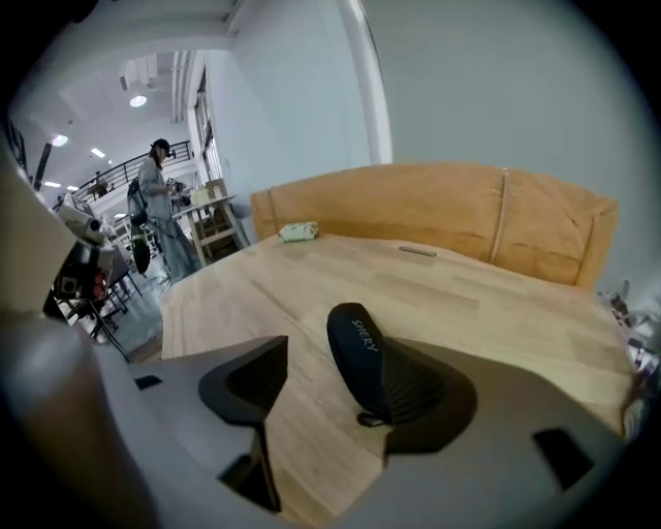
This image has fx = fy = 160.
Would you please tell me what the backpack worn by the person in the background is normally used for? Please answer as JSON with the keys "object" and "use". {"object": "backpack", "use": "carrying belongings on the back"}
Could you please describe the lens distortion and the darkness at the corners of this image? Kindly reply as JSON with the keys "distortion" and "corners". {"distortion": "strong wide-angle, fisheye-like curving", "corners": "dark or black"}
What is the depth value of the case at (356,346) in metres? about 0.141m
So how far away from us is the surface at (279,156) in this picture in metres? about 0.865m
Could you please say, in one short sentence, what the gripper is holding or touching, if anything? The gripper's jaws are open around a black, pouch-like item, but it isn't clear whether they are touching it.
